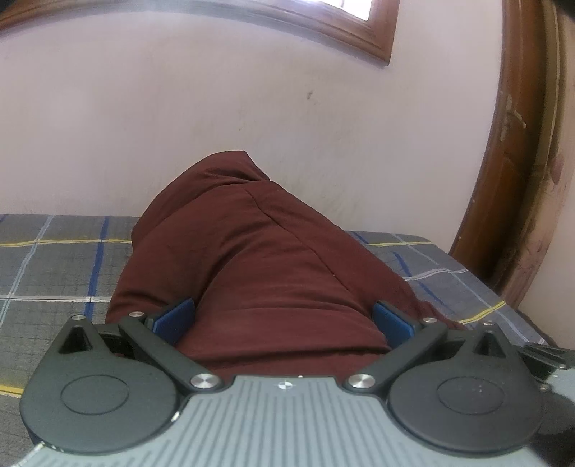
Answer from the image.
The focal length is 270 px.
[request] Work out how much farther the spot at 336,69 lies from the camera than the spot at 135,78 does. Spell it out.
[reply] Five inches.
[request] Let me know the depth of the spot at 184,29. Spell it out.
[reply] Twelve inches.
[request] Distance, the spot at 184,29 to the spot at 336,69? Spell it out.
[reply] Eleven inches.
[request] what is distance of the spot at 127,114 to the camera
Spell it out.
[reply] Thirteen inches.
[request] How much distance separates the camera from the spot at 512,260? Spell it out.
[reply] Thirty-seven inches.
